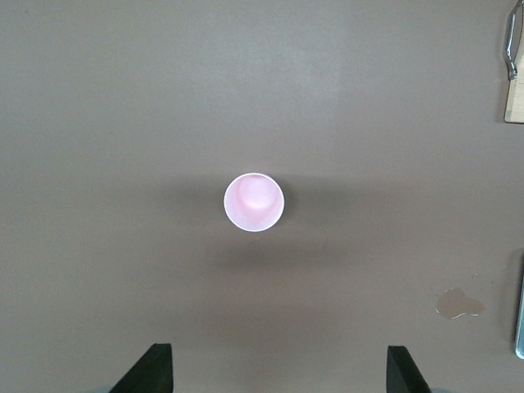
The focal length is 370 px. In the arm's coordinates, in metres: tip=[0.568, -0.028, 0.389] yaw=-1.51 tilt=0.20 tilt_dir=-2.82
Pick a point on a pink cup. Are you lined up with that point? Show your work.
Pink cup: at (254, 200)
Spot straight below the gripper: (283, 183)
Offset right in the image ~ -0.042 m
Offset up in the image ~ -0.022 m
Image right, in the arm's axes = (cos(yaw), sin(yaw)) = (cos(-1.51), sin(-1.51)) = (0.061, -0.998)
Image up, in the arm's axes = (-sin(yaw), cos(yaw)) = (0.998, 0.061)
Move = offset right * image right + offset up * image up = -0.042 * (0.061, -0.998) + (-0.022) * (0.998, 0.061) = (-0.025, 0.041) m
Goal = tip + move = (0.568, -0.028) + (-0.025, 0.041) = (0.543, 0.013) m
Length of the move = sqrt((-0.025)**2 + 0.041**2) = 0.048 m
Lined up (within 0.02 m)? 0.048 >= 0.02, so no
